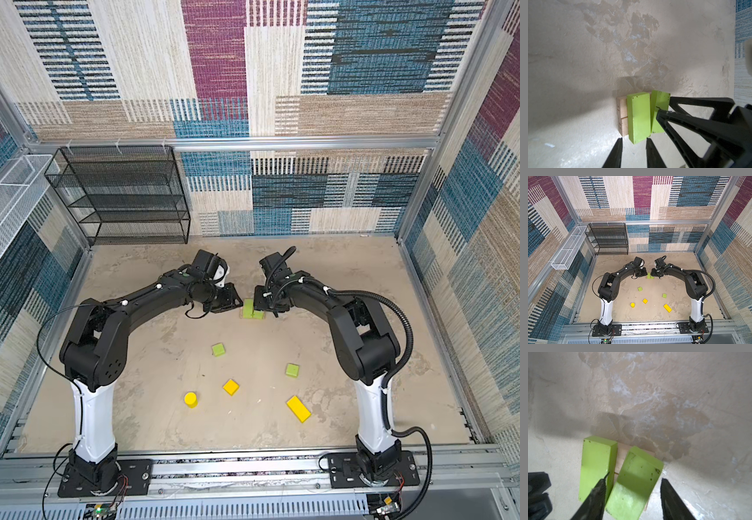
Tool tip up/down in camera frame to the tilted green block seen at [631, 498] ... Down.
sensor-to-tilted green block seen at [631, 498] distance ... 100 mm.
